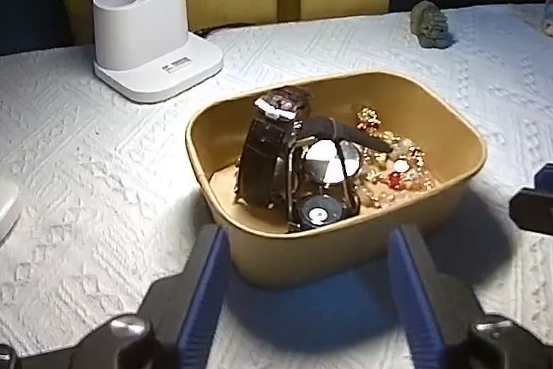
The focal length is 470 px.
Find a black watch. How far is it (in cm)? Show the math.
Position in the image: (280, 108)
Edges: (256, 206), (286, 87)
Span in the image = √((286 - 256)² + (206 - 87)²) = 123 px
True span ≈ 7.1 cm
Distance = focal length × true span / span in the image = 470 × 7.1 / 123 = 27.1 cm
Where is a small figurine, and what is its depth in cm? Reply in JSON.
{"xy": [427, 23], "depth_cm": 46.8}
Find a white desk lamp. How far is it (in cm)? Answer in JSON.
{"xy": [150, 57], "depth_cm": 39.3}
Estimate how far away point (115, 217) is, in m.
0.267
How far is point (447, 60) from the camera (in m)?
0.460
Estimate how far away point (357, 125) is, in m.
0.338
